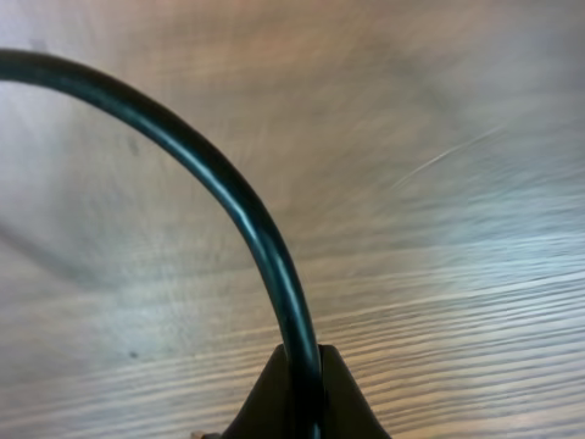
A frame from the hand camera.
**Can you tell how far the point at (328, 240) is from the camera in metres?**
0.183 metres.

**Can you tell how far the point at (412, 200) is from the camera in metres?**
0.177 metres.

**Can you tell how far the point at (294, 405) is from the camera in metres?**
0.073 metres.

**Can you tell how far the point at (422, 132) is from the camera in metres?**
0.164 metres.

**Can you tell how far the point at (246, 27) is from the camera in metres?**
0.143 metres.

